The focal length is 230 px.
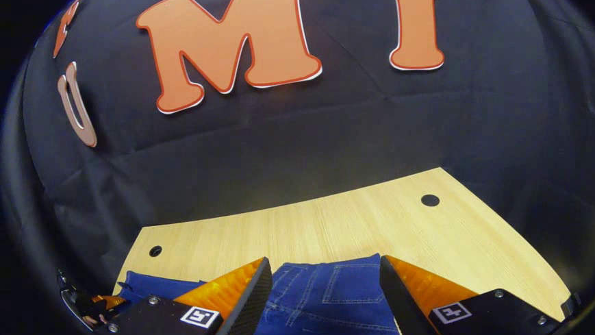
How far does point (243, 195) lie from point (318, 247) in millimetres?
269

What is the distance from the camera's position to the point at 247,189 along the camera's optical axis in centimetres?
59.8

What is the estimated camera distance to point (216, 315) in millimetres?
69

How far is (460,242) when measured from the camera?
377 mm

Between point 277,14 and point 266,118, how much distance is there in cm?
25.9

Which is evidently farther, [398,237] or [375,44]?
[398,237]

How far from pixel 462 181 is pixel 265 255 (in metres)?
0.746

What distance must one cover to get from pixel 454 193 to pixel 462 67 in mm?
428

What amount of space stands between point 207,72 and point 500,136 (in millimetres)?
900

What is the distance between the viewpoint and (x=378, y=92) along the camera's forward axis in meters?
0.459

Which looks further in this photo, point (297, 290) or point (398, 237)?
point (398, 237)

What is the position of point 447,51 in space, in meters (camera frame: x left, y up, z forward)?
(-0.371, 0.341, 0.385)

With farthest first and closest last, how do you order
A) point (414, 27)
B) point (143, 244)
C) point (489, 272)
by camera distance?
point (143, 244), point (414, 27), point (489, 272)

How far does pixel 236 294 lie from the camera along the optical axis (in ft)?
0.318

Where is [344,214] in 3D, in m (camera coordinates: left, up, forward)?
(-0.126, -0.145, 0.576)

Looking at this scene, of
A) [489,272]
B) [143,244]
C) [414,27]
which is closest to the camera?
[489,272]

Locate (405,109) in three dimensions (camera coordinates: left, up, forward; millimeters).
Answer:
(-275, 170, 496)

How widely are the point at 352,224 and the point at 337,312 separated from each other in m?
0.275

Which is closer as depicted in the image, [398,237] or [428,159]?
[398,237]

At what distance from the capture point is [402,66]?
41.6 cm

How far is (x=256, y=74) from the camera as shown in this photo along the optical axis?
1.315 ft

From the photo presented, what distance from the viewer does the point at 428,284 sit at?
0.090 meters

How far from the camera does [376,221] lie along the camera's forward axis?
520mm
